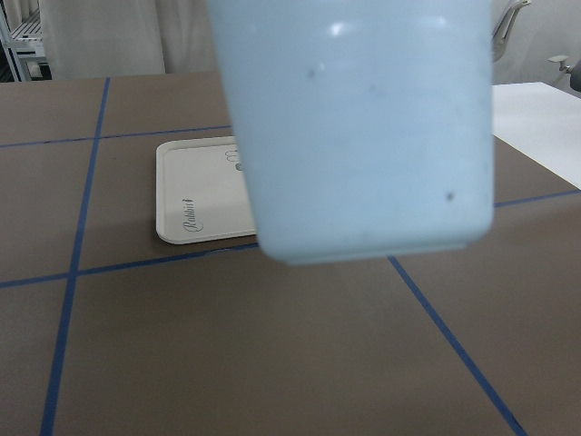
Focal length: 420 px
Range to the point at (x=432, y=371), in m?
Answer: Roughly 0.418 m.
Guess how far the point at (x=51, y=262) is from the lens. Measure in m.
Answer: Its depth is about 0.536 m.
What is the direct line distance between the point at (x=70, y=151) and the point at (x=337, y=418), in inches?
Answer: It comes to 26.9 in.
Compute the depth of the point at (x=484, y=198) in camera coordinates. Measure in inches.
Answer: 7.1 in, roughly.
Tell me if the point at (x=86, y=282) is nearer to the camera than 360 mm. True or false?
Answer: False.
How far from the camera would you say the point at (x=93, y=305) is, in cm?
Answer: That's 47.8 cm.
